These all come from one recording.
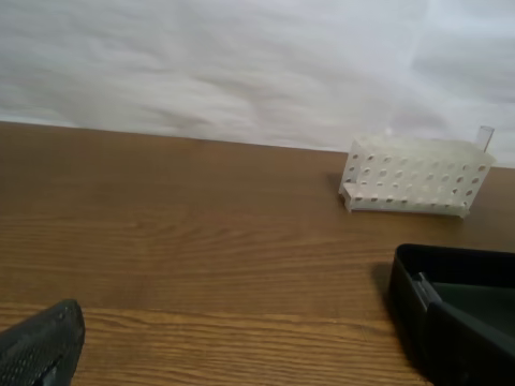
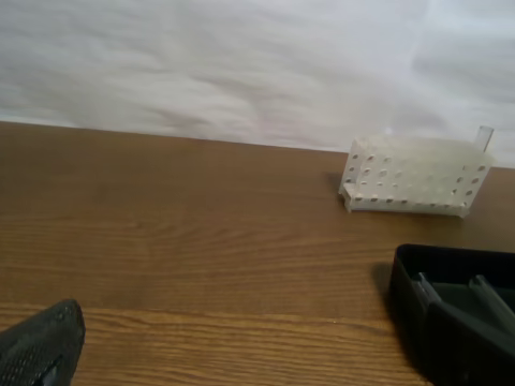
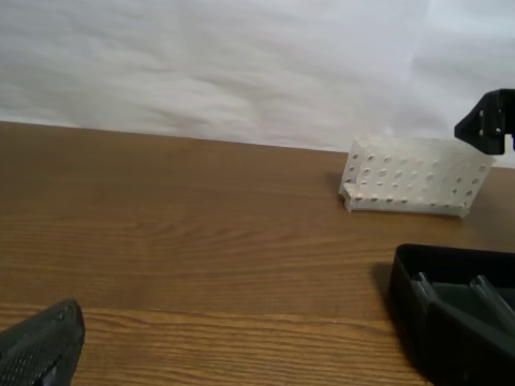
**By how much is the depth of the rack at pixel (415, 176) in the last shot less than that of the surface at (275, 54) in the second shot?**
98 mm.

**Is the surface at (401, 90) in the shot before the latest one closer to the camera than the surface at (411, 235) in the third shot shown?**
No.

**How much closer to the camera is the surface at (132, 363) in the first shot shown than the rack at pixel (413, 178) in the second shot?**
207 mm.

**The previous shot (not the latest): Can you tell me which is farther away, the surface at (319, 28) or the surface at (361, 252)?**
The surface at (319, 28).

